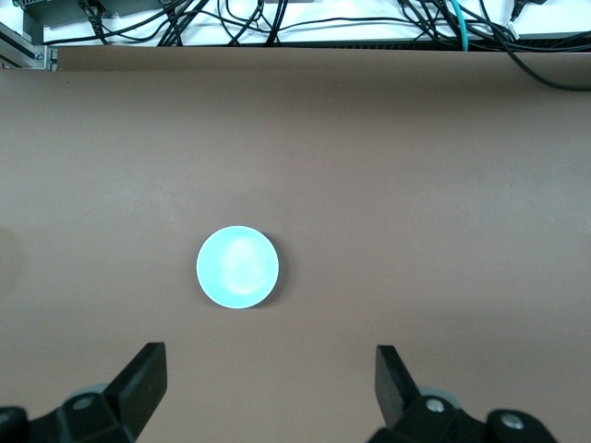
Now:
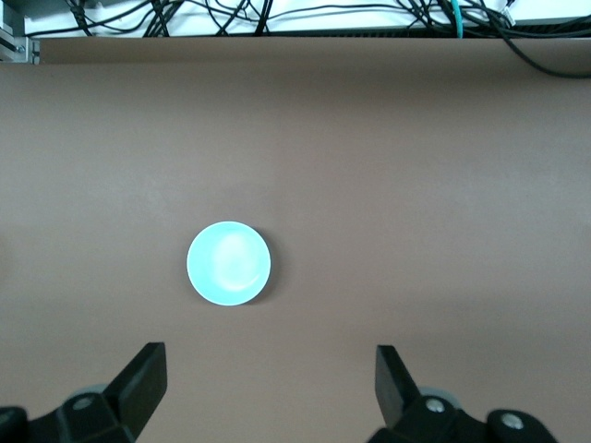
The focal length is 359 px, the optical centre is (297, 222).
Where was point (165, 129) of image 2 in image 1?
[177, 135]
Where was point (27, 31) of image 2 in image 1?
[45, 40]
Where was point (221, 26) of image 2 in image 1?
[233, 36]
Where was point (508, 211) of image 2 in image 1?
[512, 220]
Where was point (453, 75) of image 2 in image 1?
[459, 86]
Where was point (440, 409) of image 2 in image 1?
on the gripper
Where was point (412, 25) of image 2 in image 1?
[418, 38]
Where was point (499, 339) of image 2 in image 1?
[502, 345]
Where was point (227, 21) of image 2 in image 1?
[239, 32]
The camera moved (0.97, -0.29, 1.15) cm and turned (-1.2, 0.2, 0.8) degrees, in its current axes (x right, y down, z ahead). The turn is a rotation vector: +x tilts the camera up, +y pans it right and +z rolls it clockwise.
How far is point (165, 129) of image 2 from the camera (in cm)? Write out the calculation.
Match in image 1: (177, 135)
Lens distortion: small
Corrected for the turn = (177, 135) rotated by (1.2, -0.2, -0.8) degrees = (174, 129)
Disparity in x = 174 − 165 = 9 px, too small to triangulate
Estimated depth ≈ 56.0 cm
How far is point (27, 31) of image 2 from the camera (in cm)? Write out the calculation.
Match in image 1: (45, 40)
Lens distortion: small
Corrected for the turn = (45, 40) rotated by (1.2, -0.2, -0.8) degrees = (38, 34)
Disparity in x = 38 − 27 = 11 px
Pixels from centre = 38 − 297 = -259 px
Depth = (focal length × move right − pixels from centre × move ahead) / disparity = (359 × 0.97 − (-259) × 1.15) / 11 = (348.23 − (-297.85)) / 11 = 646.08 / 11 = 58.7 cm
